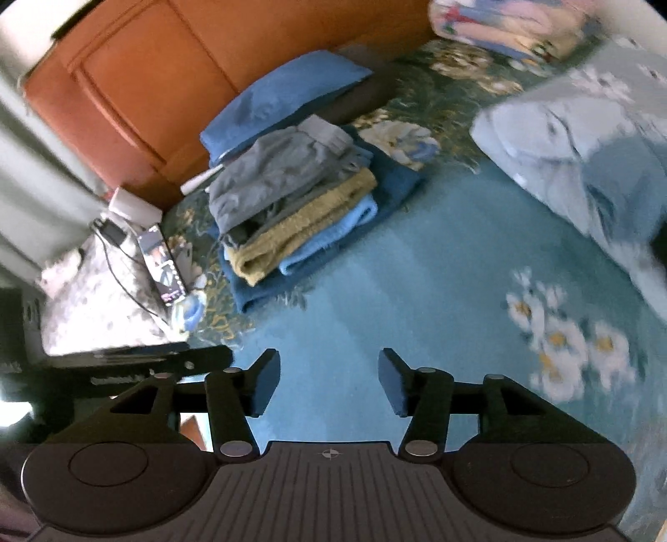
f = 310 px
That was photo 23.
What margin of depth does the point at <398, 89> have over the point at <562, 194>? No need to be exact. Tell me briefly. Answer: Just about 332 mm.
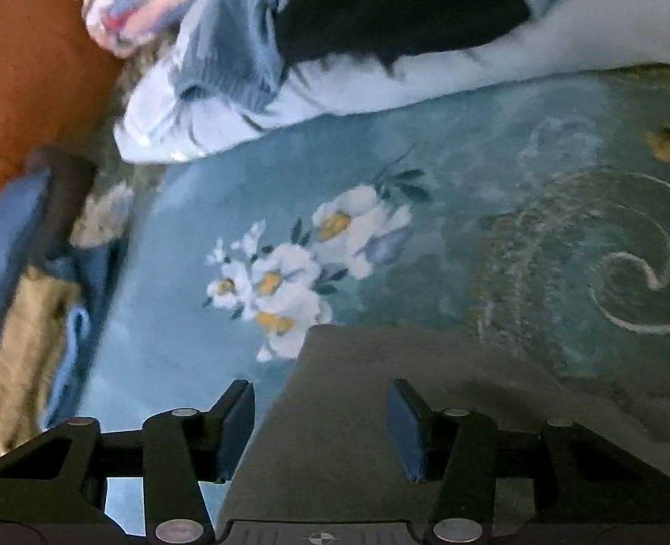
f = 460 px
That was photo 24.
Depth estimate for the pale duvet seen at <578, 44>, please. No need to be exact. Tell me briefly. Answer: 251 mm.
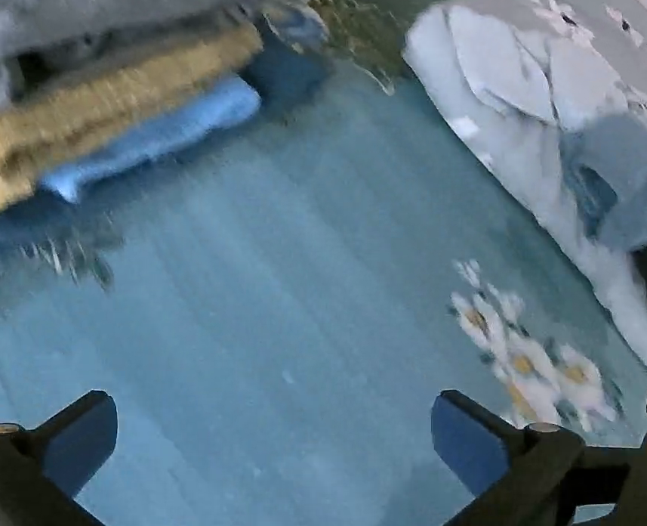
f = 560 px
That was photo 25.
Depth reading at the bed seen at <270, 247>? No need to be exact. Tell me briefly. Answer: It's about 441 mm away.
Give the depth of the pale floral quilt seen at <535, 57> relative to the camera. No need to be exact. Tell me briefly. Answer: Its depth is about 620 mm.
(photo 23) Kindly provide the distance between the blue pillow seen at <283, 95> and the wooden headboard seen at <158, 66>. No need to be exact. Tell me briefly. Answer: Somewhere around 333 mm.
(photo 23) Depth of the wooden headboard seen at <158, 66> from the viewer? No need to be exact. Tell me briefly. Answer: It's roughly 532 mm from the lens.
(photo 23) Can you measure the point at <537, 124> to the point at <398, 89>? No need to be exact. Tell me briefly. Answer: It's about 427 mm.
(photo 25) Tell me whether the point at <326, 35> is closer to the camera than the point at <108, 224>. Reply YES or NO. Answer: NO
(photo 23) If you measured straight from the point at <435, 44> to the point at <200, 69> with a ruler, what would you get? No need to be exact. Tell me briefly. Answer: My estimate is 736 mm.
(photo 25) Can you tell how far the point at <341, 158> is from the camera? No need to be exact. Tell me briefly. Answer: That's 524 mm.
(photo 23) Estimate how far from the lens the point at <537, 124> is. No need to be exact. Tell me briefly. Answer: It's roughly 383 mm from the lens.
